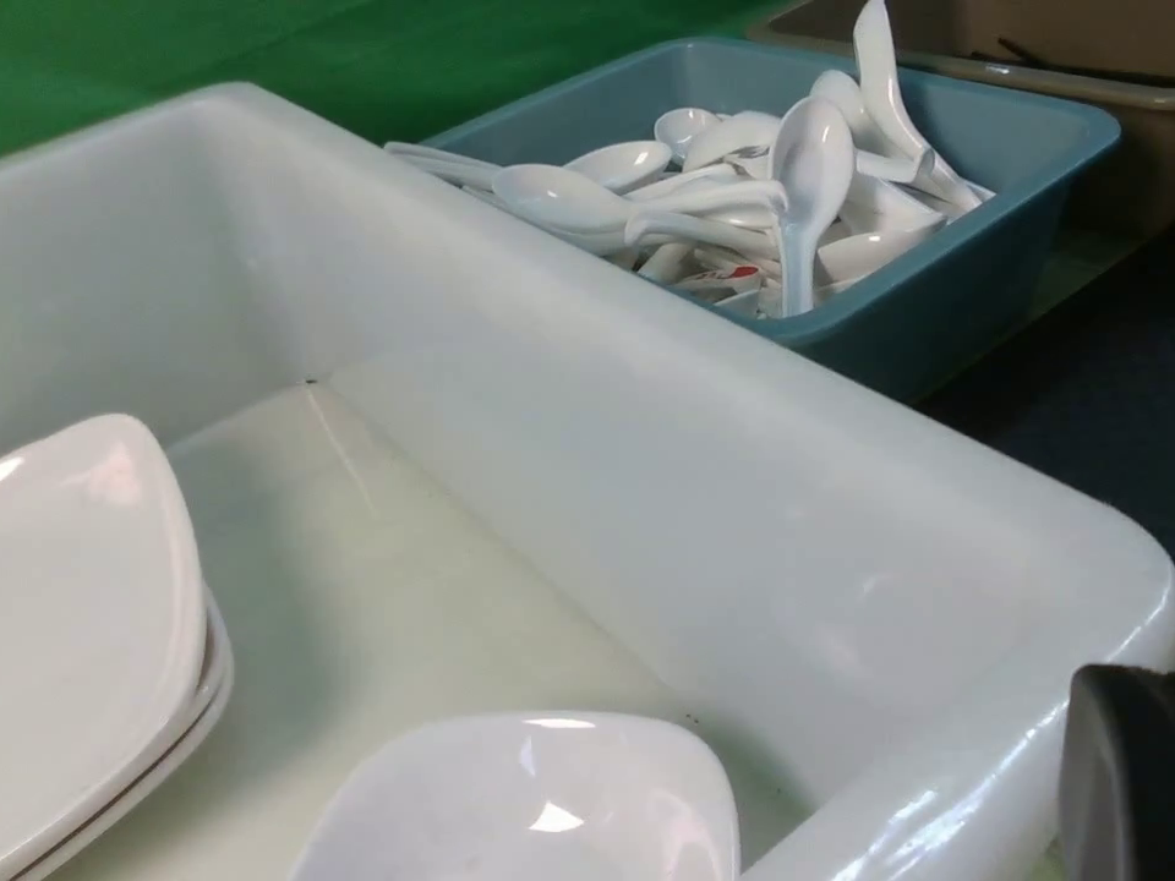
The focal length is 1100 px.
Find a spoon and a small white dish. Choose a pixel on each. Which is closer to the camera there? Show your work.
Spoon: pixel (810, 157), depth ≈ 50.8 cm
Small white dish: pixel (581, 797), depth ≈ 34.1 cm
Comparison: 34.1 < 50.8
Answer: small white dish
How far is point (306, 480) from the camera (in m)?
0.50
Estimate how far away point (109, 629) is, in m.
0.41
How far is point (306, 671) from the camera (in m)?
0.41
